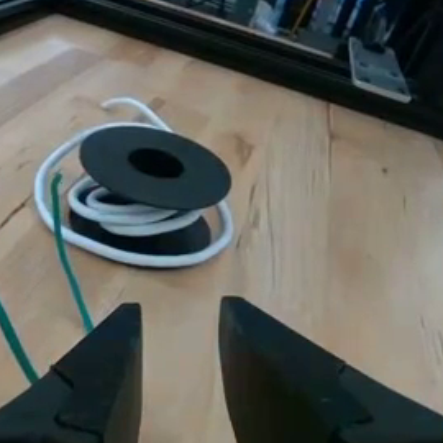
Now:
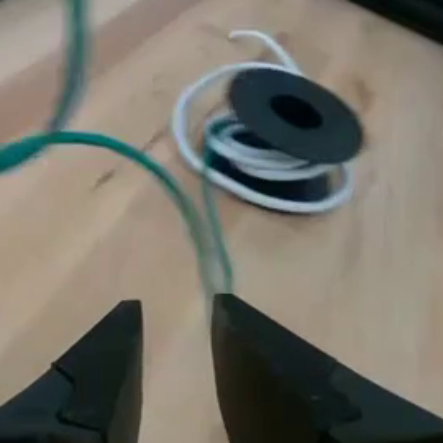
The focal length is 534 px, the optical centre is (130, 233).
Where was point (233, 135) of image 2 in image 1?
[98, 197]
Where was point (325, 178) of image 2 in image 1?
[203, 229]
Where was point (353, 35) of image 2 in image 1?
[230, 96]
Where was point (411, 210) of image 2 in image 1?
[298, 252]
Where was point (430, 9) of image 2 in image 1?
[300, 67]
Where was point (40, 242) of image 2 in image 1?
out of view
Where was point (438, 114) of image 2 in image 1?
[319, 158]
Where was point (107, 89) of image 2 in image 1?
out of view
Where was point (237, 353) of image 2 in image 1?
on the gripper
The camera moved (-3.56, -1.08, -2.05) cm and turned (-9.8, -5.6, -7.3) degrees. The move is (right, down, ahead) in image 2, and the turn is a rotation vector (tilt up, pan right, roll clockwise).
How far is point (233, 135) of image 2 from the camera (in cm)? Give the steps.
In image 1: (98, 197)
Lens distortion: small
With the camera's turn undone = (98, 197) rotated by (9.8, 5.6, 7.3) degrees = (161, 103)
Disparity in x = 161 - 233 = -72 px
Pixels from centre = 161 - 130 = 31 px
Depth = (focal length * move right - pixels from centre * move ahead) / disparity = (534 * (-3.56) - 31 * (-2.05)) / (-72) = (-1901.04 - (-63.55)) / (-72) = -1837.49 / (-72) = 25.5 cm
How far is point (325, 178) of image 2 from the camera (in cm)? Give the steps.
In image 1: (203, 229)
Lens distortion: small
With the camera's turn undone = (203, 229) rotated by (9.8, 5.6, 7.3) degrees = (264, 149)
Disparity in x = 264 - 325 = -61 px
Pixels from centre = 264 - 130 = 134 px
Depth = (focal length * move right - pixels from centre * move ahead) / disparity = (534 * (-3.56) - 134 * (-2.05)) / (-61) = (-1901.04 - (-274.7)) / (-61) = -1626.34 / (-61) = 26.7 cm
